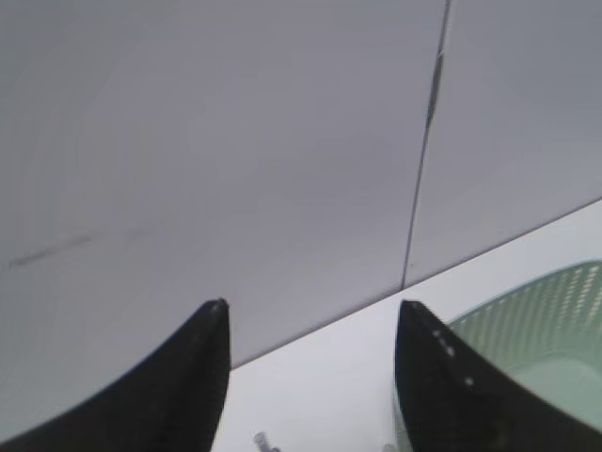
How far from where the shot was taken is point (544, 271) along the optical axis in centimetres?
44.1

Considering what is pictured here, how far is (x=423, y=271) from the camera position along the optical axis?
1.439 ft

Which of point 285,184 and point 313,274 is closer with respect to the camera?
point 285,184

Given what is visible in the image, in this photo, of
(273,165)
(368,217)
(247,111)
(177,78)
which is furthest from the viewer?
(368,217)

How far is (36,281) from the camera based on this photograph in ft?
0.821

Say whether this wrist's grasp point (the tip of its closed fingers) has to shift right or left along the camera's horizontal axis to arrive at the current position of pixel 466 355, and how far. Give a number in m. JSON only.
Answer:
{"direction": "right", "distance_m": 0.029}

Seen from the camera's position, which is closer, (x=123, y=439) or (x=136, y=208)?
(x=123, y=439)

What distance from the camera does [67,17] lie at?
189 mm

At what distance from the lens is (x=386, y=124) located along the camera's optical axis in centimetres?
30.7

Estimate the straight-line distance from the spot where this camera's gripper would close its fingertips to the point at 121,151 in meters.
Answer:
0.158

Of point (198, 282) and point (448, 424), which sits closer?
point (448, 424)

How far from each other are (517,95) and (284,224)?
20.5 cm

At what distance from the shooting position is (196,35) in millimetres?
216

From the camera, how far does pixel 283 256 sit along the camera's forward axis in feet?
1.094

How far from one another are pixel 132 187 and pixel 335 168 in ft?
0.424

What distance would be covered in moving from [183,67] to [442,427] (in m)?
0.193

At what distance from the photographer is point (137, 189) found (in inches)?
9.76

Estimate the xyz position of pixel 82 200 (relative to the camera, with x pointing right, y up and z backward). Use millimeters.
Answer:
(-111, 4, -236)

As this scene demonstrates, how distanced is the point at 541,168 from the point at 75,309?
400 millimetres

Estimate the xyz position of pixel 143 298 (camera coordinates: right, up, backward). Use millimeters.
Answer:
(-100, -56, -293)

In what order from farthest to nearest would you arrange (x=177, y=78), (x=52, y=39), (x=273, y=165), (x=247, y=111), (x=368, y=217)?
1. (x=368, y=217)
2. (x=273, y=165)
3. (x=247, y=111)
4. (x=177, y=78)
5. (x=52, y=39)

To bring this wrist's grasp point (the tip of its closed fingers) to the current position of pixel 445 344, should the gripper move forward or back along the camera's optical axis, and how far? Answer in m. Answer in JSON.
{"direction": "back", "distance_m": 0.026}

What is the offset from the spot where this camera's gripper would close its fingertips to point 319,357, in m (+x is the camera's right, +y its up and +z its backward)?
(0.012, -0.087, -0.263)

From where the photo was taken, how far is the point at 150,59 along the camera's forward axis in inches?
8.40

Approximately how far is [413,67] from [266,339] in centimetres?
23.6

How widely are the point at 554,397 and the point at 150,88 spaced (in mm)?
345

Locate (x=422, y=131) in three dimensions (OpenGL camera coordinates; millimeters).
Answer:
(86, 55, -328)
